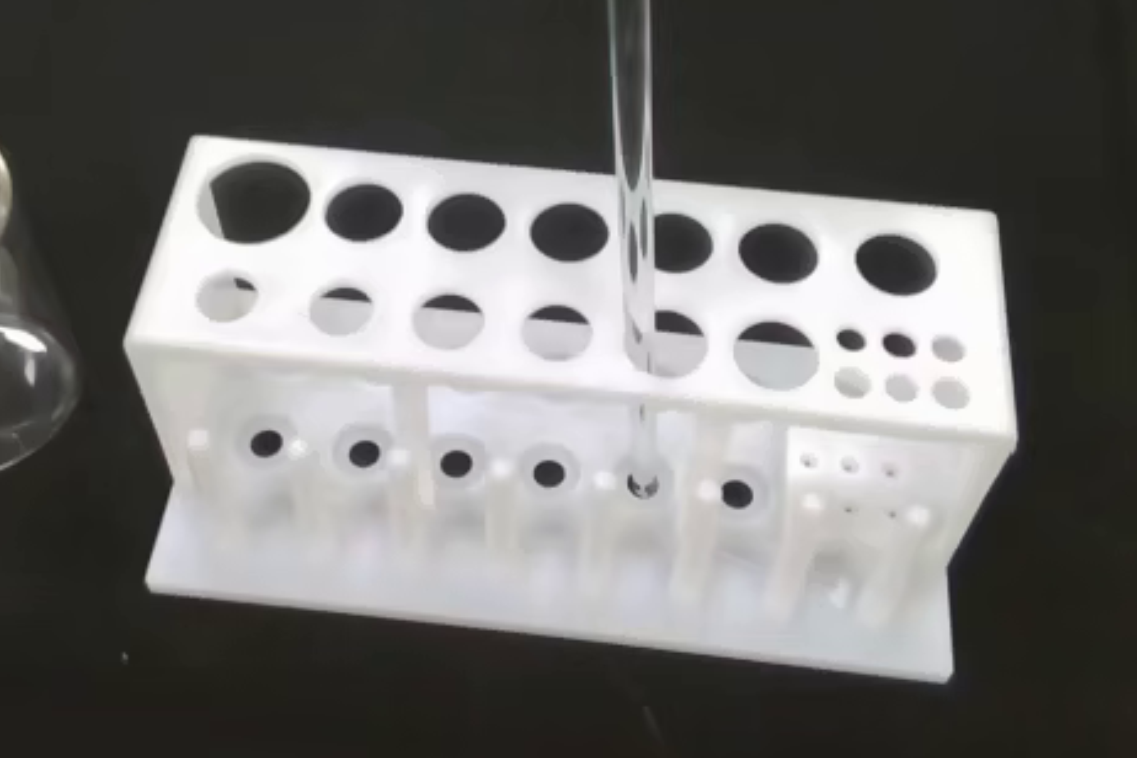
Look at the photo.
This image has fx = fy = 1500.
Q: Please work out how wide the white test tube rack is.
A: around 5.1 inches
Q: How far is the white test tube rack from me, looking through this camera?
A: around 18.5 inches
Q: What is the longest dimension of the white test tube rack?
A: around 8.9 inches
